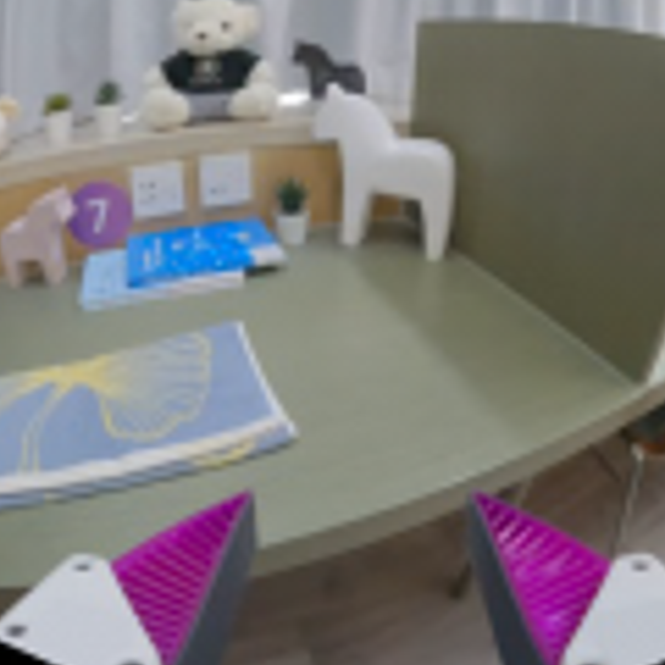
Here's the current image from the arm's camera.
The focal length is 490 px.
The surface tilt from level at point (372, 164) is 89 deg.
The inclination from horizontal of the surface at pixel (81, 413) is 2 deg.
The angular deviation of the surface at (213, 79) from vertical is 9 deg.
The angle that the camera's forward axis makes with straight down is 56 deg.
